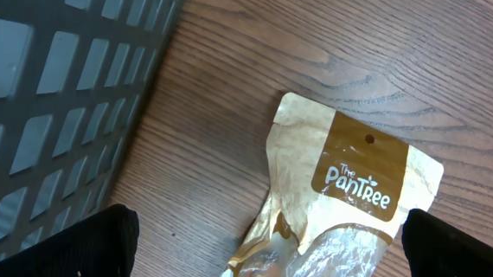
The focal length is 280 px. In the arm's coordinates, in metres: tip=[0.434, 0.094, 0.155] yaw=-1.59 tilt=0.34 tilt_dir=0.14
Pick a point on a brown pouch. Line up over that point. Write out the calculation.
Brown pouch: pixel (351, 177)
Going straight down, the gripper lands at: (275, 146)
Error right in the image ≈ 0.057 m
Error up in the image ≈ -0.021 m
Image right, in the arm's axes = (cos(yaw), sin(yaw)) = (cos(-1.59), sin(-1.59)) = (-0.019, -1.000)
Image up, in the arm's axes = (-sin(yaw), cos(yaw)) = (1.000, -0.019)
Move = error right × image right + error up × image up = 0.057 × (-0.019, -1.000) + (-0.021) × (1.000, -0.019) = (-0.022, -0.057) m
New position = tip + move = (0.434, 0.094) + (-0.022, -0.057) = (0.412, 0.037) m
Length of the move = √((-0.022)² + (-0.057)²) = 0.061 m
Lined up before the move (within 0.02 m)? 0.061 ≥ 0.02, so no
